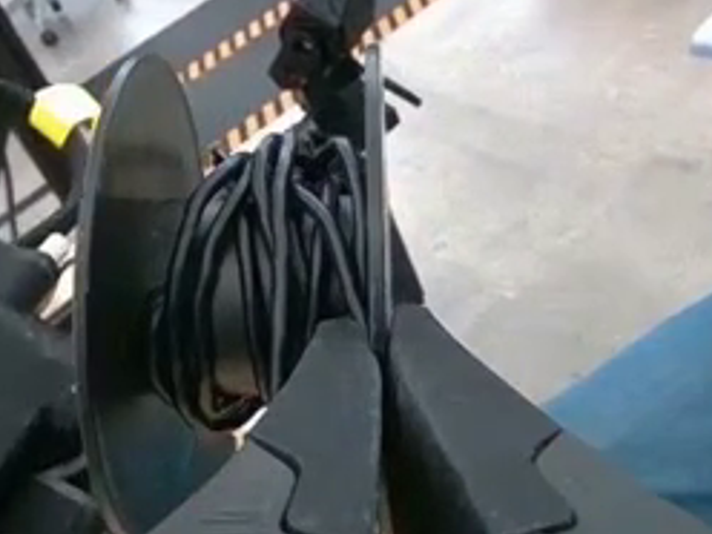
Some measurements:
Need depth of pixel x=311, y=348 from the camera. 0.3 feet.
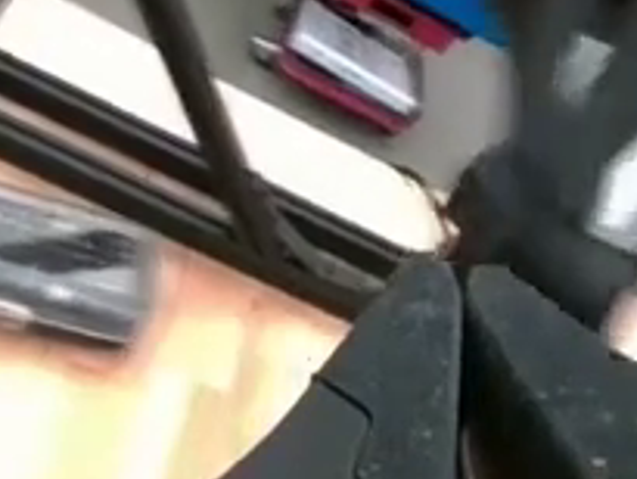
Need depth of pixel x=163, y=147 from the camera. 2.2 feet.
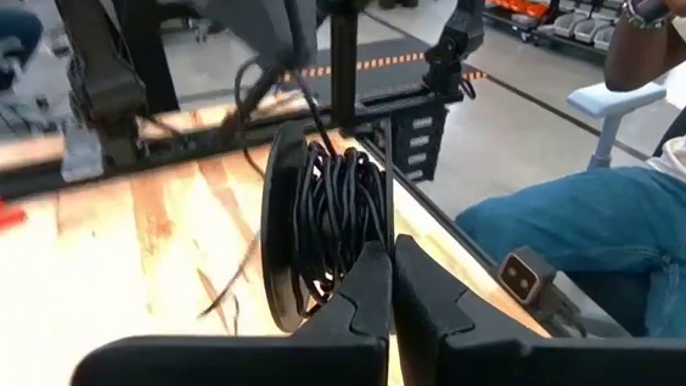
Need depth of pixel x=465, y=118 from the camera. 8.0 feet.
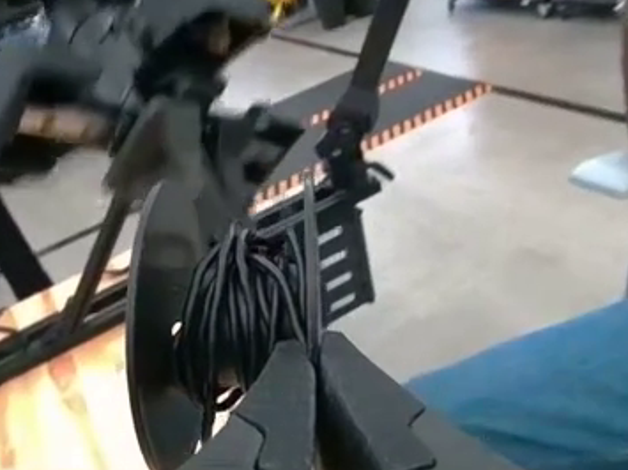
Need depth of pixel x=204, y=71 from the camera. 1.0 feet.
